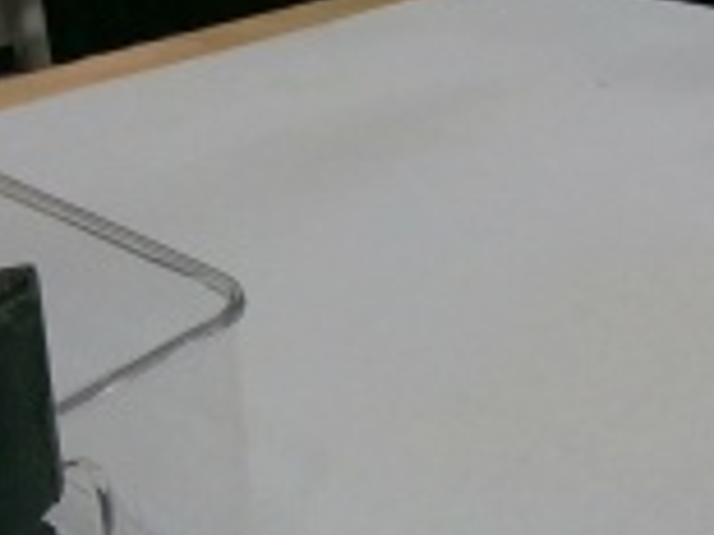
Looking through the camera, the spot at pixel (352, 500) is about 24.1 cm away.
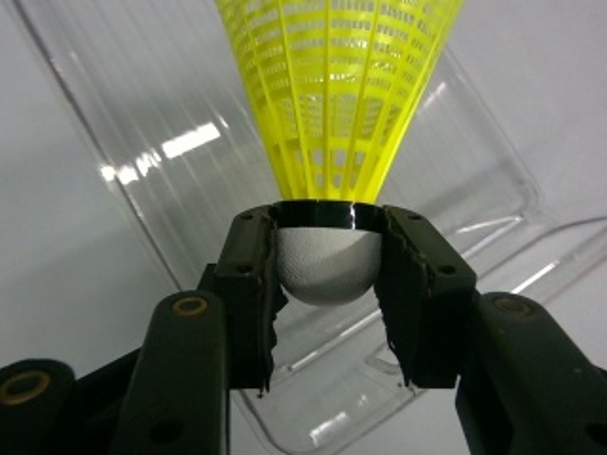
Looking through the camera, the yellow shuttlecock @ (332, 93) is about 9.2 cm away.
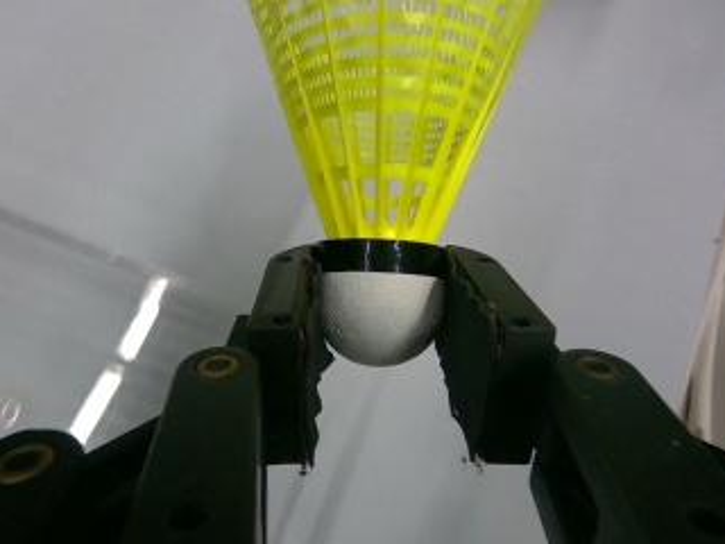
Looking through the camera, the spot at pixel (98, 171) is about 25.5 cm away.
